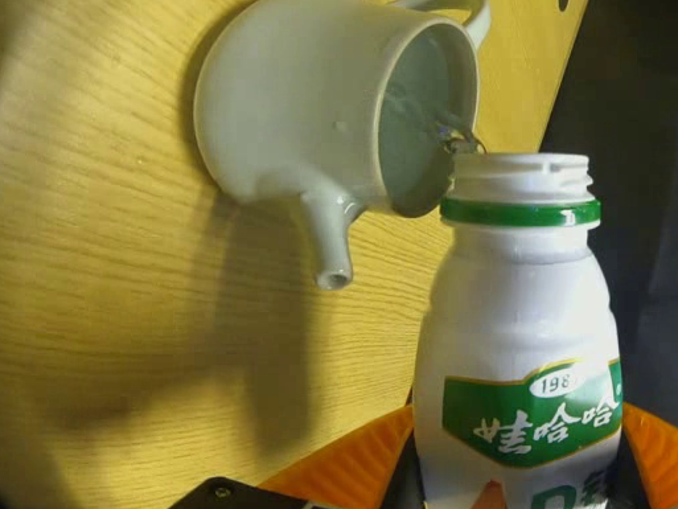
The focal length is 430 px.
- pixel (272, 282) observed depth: 23 cm
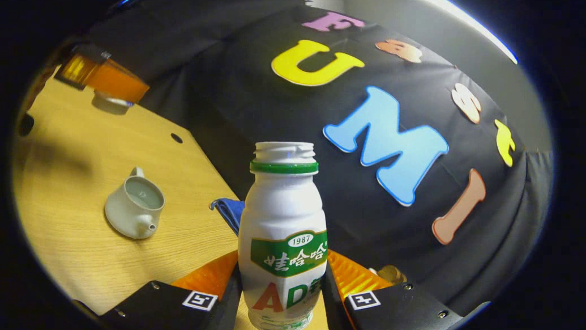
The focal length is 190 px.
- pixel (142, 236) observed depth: 16 cm
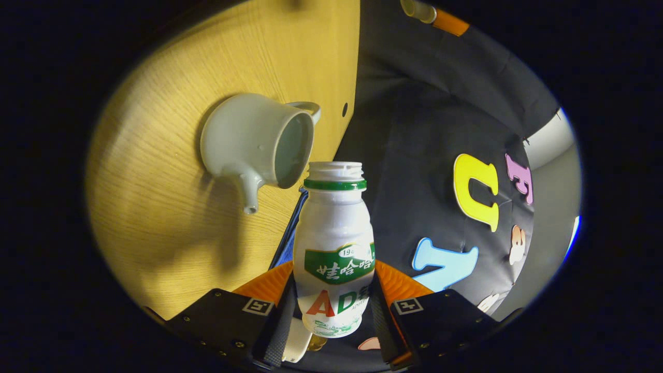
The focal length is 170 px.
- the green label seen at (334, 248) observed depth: 8 cm
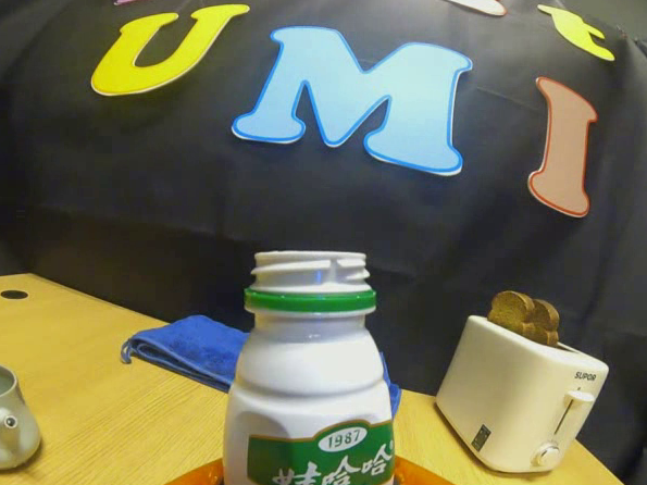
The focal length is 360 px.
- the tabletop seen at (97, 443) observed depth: 20 cm
